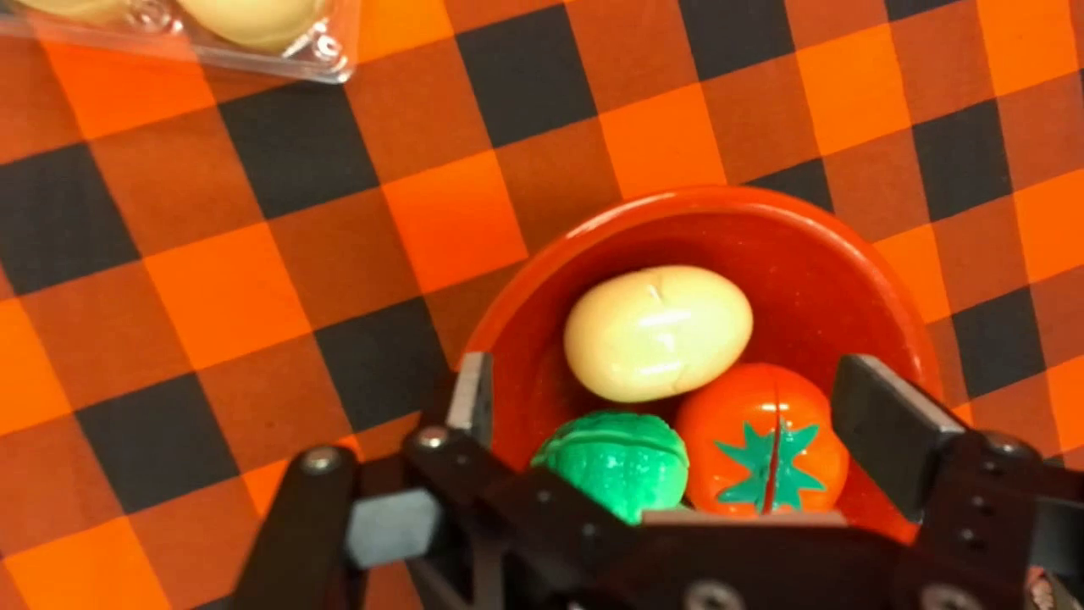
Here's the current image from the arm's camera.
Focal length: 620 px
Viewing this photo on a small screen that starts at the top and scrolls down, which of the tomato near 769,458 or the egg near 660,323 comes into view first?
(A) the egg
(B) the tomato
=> (A)
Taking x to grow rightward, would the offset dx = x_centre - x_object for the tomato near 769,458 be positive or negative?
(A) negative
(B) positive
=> (A)
